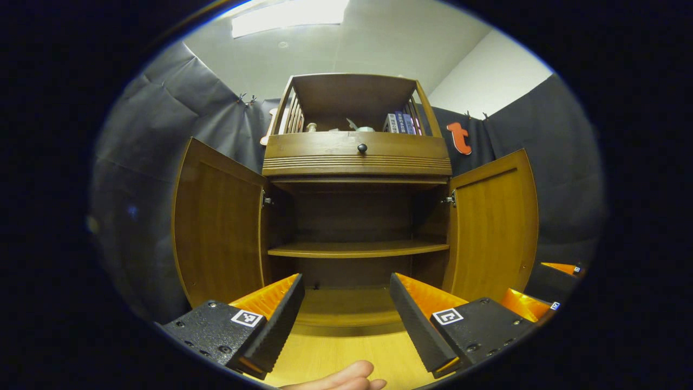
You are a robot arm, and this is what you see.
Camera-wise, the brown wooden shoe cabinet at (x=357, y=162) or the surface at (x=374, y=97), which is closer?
brown wooden shoe cabinet at (x=357, y=162)
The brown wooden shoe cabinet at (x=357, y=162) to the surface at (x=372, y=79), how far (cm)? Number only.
51.4
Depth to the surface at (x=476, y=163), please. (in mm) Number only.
829
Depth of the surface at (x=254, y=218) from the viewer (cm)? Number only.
37.2
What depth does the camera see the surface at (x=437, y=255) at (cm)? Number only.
48.9
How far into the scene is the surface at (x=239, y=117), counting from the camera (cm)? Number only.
82.5
